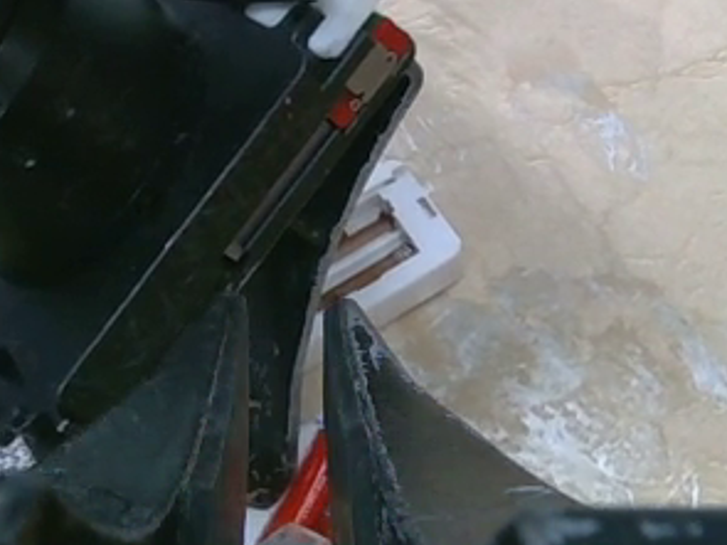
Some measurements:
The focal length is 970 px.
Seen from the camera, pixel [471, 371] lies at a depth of 269 millimetres.
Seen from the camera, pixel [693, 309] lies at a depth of 270 millimetres.
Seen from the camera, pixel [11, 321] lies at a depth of 163 millimetres.
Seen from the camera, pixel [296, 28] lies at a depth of 154 millimetres.
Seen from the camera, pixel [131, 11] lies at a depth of 147 millimetres.
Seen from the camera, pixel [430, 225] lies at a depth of 266 millimetres.
